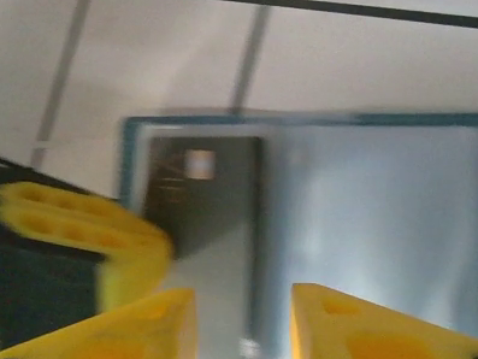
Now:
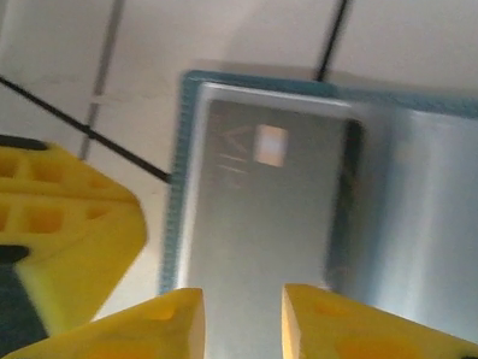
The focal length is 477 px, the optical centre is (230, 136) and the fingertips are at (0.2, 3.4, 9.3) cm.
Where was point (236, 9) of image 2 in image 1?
[165, 68]
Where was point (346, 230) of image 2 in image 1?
[261, 221]
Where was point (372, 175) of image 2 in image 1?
[275, 176]
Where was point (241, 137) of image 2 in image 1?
[177, 163]
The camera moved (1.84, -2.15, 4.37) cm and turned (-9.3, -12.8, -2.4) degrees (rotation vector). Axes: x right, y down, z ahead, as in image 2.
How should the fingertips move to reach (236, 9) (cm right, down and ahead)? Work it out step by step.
Match in image 1: (165, 68)
Lens distortion: small
Without the rotation = (165, 68) rotated by (9.3, 12.8, 2.4) degrees = (277, -14)
Parallax in x = 277 − 236 = 41 px
Pixels from centre = 277 − 230 = 47 px
Depth = (focal length × move right − pixels from centre × move ahead) ÷ parallax = (477 × 1.84 − 47 × 4.37) ÷ 41 = (877.68 − 205.39) ÷ 41 = 672.29 ÷ 41 = 16.4 cm
Right of the camera = (x − centre x) × depth ÷ focal length = (236 − 230) × 16.4 ÷ 477 = 0.2 cm
Down from the camera = (y − centre y) × depth ÷ focal length = (9 − 136) × 16.4 ÷ 477 = -4.4 cm
Offset = (right, down, depth) − fingertips = (0.2, -4.4, 16.4) − (0.2, 3.4, 9.3) = (0.0, -7.8, 7.1) cm
Would closing now pinch that exact spot? no
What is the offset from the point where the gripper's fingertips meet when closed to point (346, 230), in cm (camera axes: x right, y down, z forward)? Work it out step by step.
Match in image 1: (261, 221)
Lens distortion: small
Without the rotation = (261, 221) rotated by (9.3, 12.8, 2.4) degrees = (368, 148)
Parallax in y = 148 − 230 = -82 px
Pixels from centre = 148 − 136 = 12 px
Depth = (focal length × move down − pixels from centre × move ahead) ÷ parallax = (477 × (-2.15) − 12 × 4.37) ÷ (-82) = (-1025.55 − 52.44) ÷ (-82) = -1077.99 ÷ (-82) = 13.1 cm
Right of the camera = (x − centre x) × depth ÷ focal length = (346 − 230) × 13.1 ÷ 477 = 3.2 cm
Down from the camera = (y − centre y) × depth ÷ focal length = (230 − 136) × 13.1 ÷ 477 = 2.6 cm
Offset = (right, down, depth) − fingertips = (3.2, 2.6, 13.1) − (0.2, 3.4, 9.3) = (3.0, -0.8, 3.8) cm
Would closing now pinch that exact spot? no
